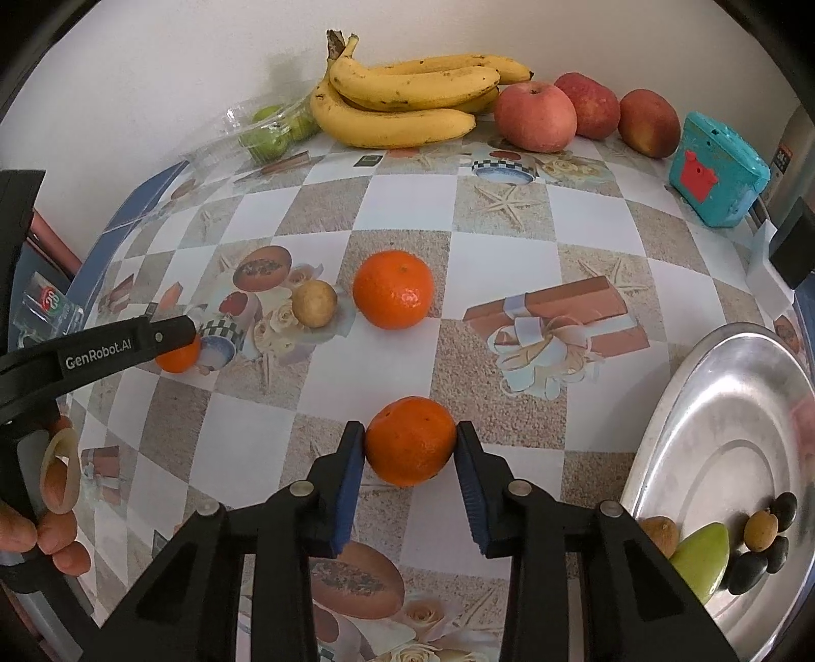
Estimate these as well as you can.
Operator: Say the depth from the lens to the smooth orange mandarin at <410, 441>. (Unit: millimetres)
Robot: 105 millimetres
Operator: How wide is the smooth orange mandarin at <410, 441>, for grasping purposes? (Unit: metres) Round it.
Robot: 0.04 metres
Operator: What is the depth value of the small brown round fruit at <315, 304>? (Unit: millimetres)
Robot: 155 millimetres
